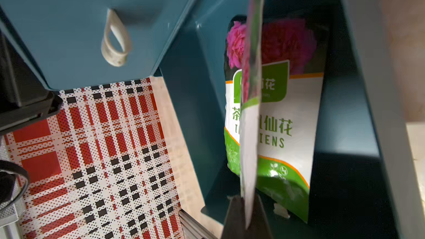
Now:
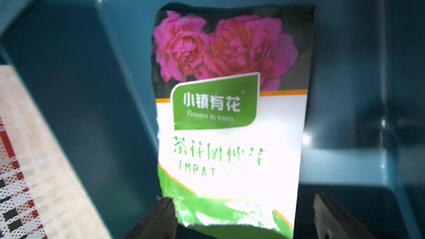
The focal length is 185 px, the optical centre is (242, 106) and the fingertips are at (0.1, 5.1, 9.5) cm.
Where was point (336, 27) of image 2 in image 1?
[345, 22]
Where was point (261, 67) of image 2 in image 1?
[290, 56]
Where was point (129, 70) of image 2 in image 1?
[212, 69]
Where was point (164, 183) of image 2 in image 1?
[227, 141]
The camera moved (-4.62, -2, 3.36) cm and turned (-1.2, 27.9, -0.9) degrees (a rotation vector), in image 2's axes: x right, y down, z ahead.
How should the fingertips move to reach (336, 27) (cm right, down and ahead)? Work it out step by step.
Same point in image 1: (345, 22)
Lens distortion: small
Without the rotation = (345, 22) rotated by (1.2, -27.9, 0.9) degrees = (247, 29)
Shift in x = 247 - 336 = -89 px
Pixels from centre = 247 - 242 = 5 px
Depth = (focal length * move right - pixels from centre * move ahead) / shift = (185 * (-4.62) - 5 * 3.36) / (-89) = (-854.7 - 16.8) / (-89) = -871.5 / (-89) = 9.8 cm
Right of the camera ~ 5.0 cm
Down from the camera ~ -3.9 cm
From the fingertips = (right, down, depth) - fingertips = (5.0, -3.9, 9.8) - (0.1, 5.1, 9.5) = (4.9, -9.0, 0.3) cm
If I closed now, would that point be between the fingertips? no
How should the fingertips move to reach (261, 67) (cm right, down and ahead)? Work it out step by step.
Same point in image 1: (290, 56)
Lens distortion: small
Without the rotation = (290, 56) rotated by (1.2, -27.9, 0.9) degrees = (199, 52)
Shift in x = 199 - 261 = -62 px
Pixels from centre = 199 - 242 = -43 px
Depth = (focal length * move right - pixels from centre * move ahead) / shift = (185 * (-4.62) - (-43) * 3.36) / (-62) = (-854.7 - (-144.48)) / (-62) = -710.22 / (-62) = 11.5 cm
Right of the camera ~ 1.2 cm
Down from the camera ~ -2.2 cm
From the fingertips = (right, down, depth) - fingertips = (1.2, -2.2, 11.5) - (0.1, 5.1, 9.5) = (1.1, -7.3, 2.0) cm
If I closed now, would that point be between the fingertips? no
